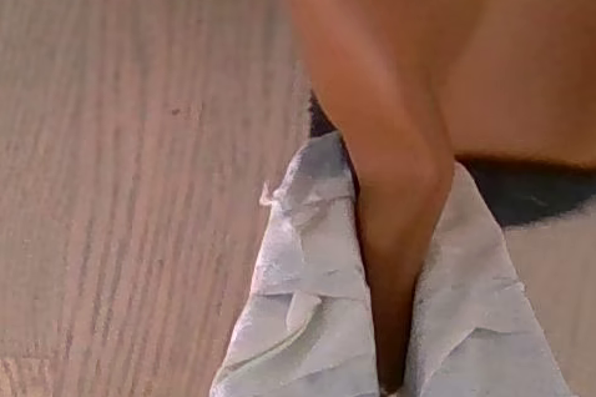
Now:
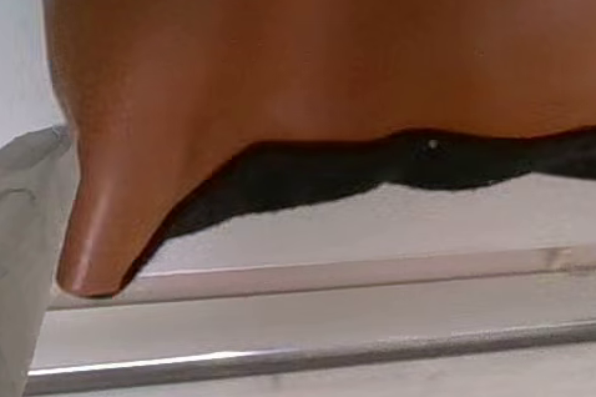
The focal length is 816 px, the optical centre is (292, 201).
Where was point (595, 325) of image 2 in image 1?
out of view
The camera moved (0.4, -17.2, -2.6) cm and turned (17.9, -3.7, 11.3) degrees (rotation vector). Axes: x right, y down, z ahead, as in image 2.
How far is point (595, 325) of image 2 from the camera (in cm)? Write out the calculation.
Match in image 1: out of view, so can't triangulate
Depth ≈ 30.5 cm
